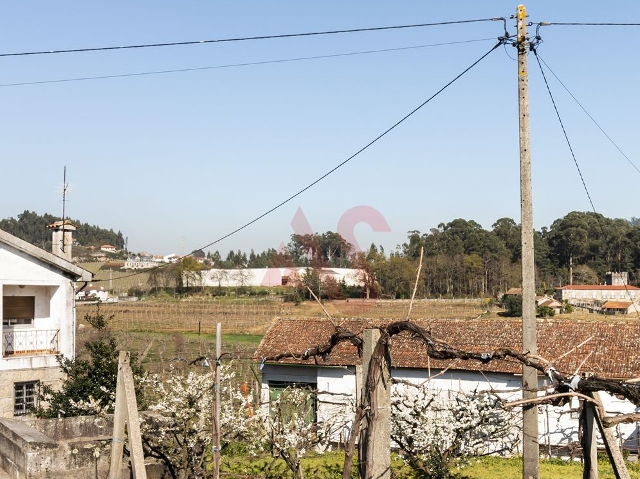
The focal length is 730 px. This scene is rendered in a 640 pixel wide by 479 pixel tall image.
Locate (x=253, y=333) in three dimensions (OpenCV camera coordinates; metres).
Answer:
(-4.95, 7.05, 53.81)

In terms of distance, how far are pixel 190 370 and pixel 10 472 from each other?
439 cm

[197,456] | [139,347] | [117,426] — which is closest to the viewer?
[117,426]

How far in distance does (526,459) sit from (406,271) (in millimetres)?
48374

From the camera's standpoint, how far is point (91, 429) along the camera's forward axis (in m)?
16.9

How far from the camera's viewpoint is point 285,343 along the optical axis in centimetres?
2627

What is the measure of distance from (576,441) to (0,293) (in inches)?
682

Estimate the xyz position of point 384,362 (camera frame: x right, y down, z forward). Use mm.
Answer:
(595, 1162, 6847)

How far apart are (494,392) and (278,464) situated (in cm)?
863

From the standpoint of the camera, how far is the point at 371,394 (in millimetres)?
6797

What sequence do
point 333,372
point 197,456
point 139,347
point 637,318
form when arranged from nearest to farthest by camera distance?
point 197,456, point 333,372, point 139,347, point 637,318

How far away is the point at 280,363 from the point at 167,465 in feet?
32.7

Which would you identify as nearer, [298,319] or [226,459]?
[226,459]

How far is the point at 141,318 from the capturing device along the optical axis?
5761 centimetres

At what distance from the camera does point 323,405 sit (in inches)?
949

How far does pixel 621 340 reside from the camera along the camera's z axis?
2378 centimetres

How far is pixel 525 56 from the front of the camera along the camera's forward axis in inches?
533

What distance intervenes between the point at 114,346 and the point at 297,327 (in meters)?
9.88

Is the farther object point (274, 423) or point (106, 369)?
point (106, 369)

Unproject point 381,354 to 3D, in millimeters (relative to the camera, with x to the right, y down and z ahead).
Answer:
(565, 1078, 6774)

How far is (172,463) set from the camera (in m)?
14.2

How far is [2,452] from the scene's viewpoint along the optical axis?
16.0m

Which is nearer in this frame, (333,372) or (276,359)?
(276,359)
